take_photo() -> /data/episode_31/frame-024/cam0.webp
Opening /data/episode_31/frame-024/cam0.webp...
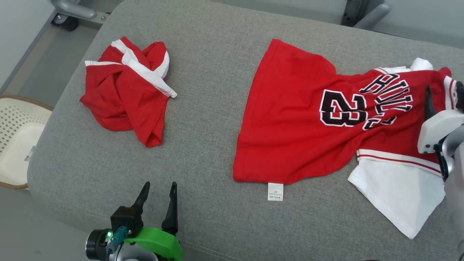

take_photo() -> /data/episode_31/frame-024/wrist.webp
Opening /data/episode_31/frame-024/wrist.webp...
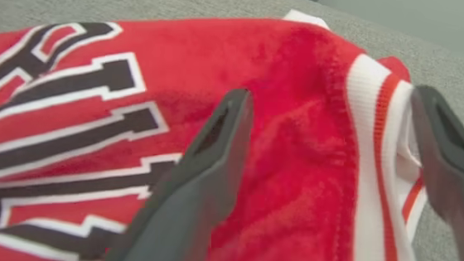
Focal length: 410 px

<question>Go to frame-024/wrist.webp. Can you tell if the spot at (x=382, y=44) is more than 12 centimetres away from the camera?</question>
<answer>Yes.</answer>
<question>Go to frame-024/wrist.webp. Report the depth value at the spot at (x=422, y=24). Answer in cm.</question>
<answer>53.5 centimetres.</answer>
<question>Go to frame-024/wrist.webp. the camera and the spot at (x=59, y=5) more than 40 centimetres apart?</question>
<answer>No.</answer>
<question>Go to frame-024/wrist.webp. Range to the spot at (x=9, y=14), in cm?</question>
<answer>22.3 centimetres.</answer>
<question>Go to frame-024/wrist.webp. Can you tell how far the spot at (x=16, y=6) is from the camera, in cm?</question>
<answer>22.7 centimetres.</answer>
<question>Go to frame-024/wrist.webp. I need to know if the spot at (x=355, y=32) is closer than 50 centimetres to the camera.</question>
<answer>Yes.</answer>
